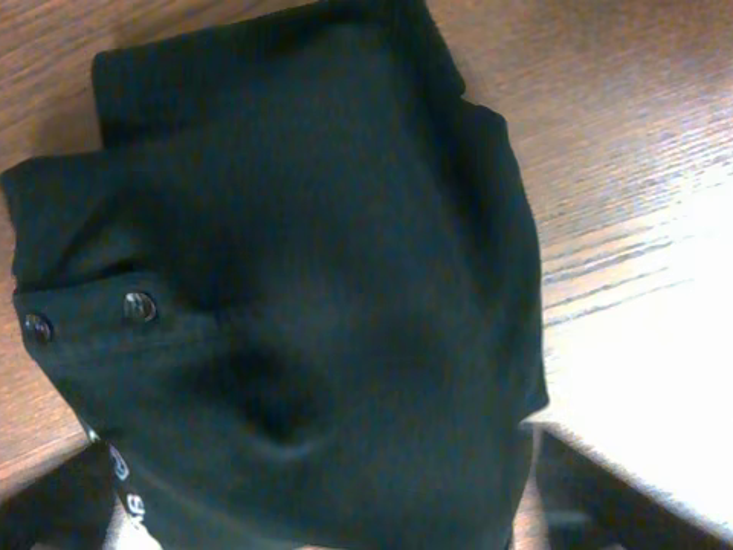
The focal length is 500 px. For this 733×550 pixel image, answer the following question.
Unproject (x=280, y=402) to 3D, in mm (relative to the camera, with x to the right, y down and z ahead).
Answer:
(-35, 51, 198)

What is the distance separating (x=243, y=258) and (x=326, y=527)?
0.119 metres

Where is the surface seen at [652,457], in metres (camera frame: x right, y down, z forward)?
(0.140, 0.090, 0.253)

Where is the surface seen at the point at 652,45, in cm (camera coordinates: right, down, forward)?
(11.3, -9.1, 20.4)

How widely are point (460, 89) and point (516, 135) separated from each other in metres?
0.031

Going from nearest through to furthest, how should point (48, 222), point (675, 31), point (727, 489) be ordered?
1. point (48, 222)
2. point (675, 31)
3. point (727, 489)

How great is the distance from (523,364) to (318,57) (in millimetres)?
152

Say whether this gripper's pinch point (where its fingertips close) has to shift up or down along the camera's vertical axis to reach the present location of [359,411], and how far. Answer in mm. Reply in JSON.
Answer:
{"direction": "down", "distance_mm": 22}

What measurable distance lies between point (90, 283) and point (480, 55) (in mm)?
175

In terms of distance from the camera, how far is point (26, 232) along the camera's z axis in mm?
178

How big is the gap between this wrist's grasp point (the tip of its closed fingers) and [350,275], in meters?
0.104

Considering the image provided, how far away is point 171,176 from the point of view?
182mm

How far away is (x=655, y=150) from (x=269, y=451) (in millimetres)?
202

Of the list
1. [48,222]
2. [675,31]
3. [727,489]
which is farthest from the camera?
[727,489]

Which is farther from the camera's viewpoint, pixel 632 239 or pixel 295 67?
pixel 632 239

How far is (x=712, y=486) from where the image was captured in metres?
0.259

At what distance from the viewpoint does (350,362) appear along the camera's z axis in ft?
0.654

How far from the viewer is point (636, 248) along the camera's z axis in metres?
0.225

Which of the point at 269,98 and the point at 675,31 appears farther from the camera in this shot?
the point at 675,31

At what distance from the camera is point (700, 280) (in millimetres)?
230

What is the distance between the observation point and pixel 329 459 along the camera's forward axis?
0.666 feet

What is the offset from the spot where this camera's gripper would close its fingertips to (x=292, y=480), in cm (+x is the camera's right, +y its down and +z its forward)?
(-2.3, 5.1, 10.7)

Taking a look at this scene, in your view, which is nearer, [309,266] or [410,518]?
[309,266]

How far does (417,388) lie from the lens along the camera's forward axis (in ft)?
0.668

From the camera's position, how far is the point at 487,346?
20.9 cm

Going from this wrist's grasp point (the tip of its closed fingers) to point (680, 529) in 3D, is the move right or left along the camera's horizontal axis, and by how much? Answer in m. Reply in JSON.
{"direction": "right", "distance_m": 0.045}

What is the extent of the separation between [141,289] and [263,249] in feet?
0.157
